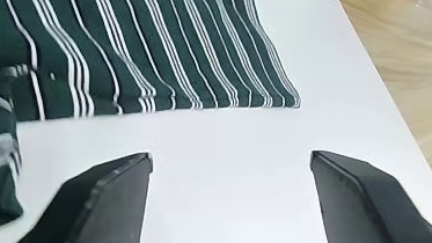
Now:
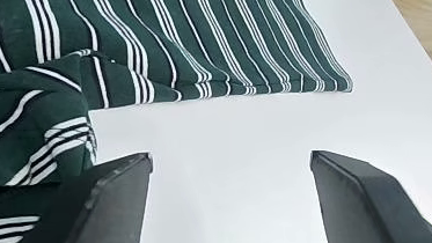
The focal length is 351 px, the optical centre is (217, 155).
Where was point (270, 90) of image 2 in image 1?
[217, 105]
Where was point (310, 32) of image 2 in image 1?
[263, 49]
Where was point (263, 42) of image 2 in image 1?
[215, 57]
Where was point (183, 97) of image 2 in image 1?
[124, 111]
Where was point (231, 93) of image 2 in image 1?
[176, 107]
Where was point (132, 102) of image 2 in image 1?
[70, 115]
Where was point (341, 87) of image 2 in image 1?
[288, 103]
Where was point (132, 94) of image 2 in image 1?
[70, 108]
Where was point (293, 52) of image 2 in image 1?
[245, 68]
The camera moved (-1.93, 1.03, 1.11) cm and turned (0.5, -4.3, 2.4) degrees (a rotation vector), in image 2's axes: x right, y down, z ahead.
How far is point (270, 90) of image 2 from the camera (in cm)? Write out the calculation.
Same point in image 1: (217, 105)
Lens distortion: small
With the camera's turn undone = (217, 105) rotated by (-0.5, 4.3, -2.4) degrees = (241, 107)
Parallax in x = 241 − 270 = -29 px
Pixels from centre = 241 − 217 = 24 px
Depth = (focal length × move right − pixels from centre × move ahead) ÷ parallax = (351 × (-1.93) − 24 × 1.11) ÷ (-29) = (-677.43 − 26.64) ÷ (-29) = -704.07 ÷ (-29) = 24.3 cm
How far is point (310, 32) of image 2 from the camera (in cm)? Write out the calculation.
Same point in image 1: (263, 49)
Lens distortion: small
With the camera's turn undone = (263, 49) rotated by (-0.5, 4.3, -2.4) degrees = (285, 49)
Parallax in x = 285 − 310 = -25 px
Pixels from centre = 285 − 217 = 68 px
Depth = (focal length × move right − pixels from centre × move ahead) ÷ parallax = (351 × (-1.93) − 68 × 1.11) ÷ (-25) = (-677.43 − 75.48) ÷ (-25) = -752.91 ÷ (-25) = 30.1 cm
